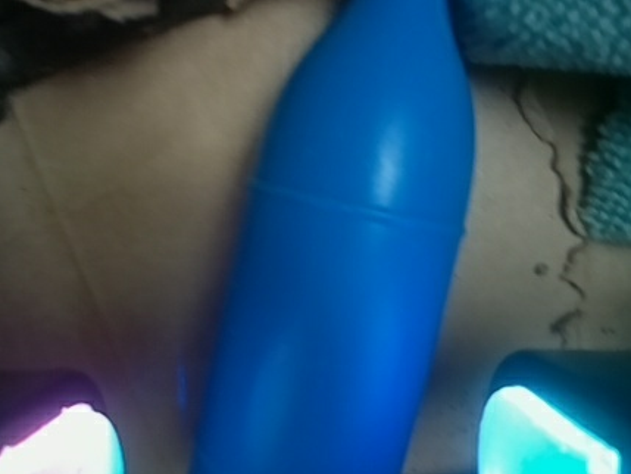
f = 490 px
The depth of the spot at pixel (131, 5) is 74 millimetres.
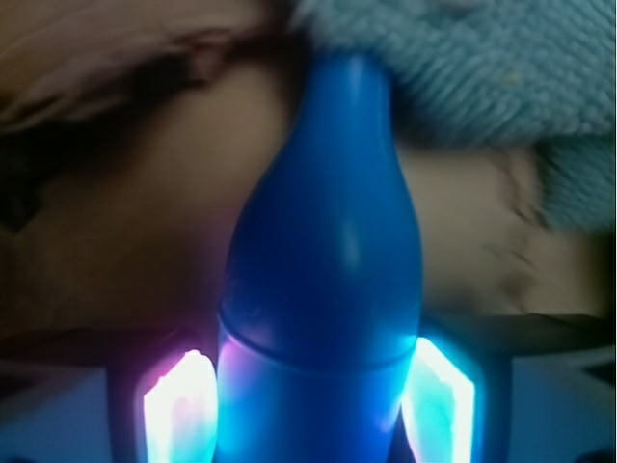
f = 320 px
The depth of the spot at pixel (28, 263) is 75 millimetres.
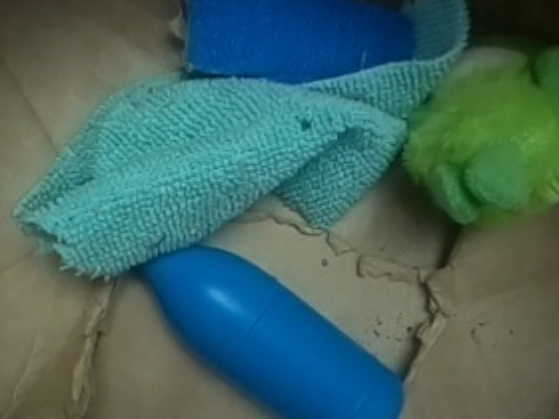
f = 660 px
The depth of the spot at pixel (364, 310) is 231 millimetres.
